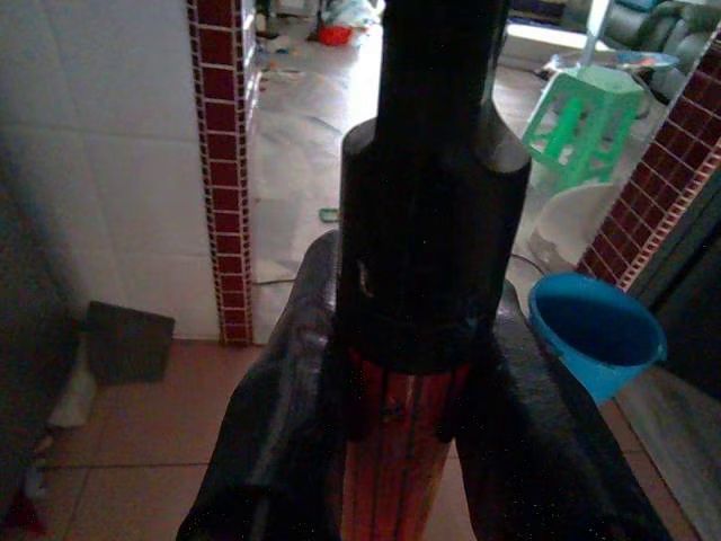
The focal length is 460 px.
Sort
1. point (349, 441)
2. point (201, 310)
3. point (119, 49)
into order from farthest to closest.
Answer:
1. point (201, 310)
2. point (119, 49)
3. point (349, 441)

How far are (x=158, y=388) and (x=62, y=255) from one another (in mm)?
301

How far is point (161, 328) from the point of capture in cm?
92.6

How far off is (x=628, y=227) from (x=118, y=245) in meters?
1.05

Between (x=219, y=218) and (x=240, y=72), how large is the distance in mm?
249

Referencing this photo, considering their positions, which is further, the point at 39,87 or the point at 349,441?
the point at 39,87

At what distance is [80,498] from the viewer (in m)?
0.75

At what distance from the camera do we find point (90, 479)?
76.8 centimetres

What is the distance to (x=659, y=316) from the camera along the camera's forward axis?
1.07 m

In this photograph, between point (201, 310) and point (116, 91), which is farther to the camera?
point (201, 310)

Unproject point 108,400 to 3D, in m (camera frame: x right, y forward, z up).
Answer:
(-0.484, 0.857, -0.244)

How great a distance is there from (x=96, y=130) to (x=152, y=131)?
8.3 centimetres

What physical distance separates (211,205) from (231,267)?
0.13 meters

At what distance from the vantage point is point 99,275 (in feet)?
2.82

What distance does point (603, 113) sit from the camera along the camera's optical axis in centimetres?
147.3

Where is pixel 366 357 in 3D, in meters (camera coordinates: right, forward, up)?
(0.000, 0.066, -0.013)

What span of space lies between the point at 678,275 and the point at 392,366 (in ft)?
3.79

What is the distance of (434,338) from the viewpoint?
0.202 ft

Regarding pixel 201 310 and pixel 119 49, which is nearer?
pixel 119 49

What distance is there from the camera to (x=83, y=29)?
594 millimetres

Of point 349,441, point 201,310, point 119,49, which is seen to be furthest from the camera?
point 201,310

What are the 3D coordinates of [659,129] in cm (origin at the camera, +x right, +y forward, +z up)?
(61.1, 95.7, 29.5)

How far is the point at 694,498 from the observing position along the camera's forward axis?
2.915 ft
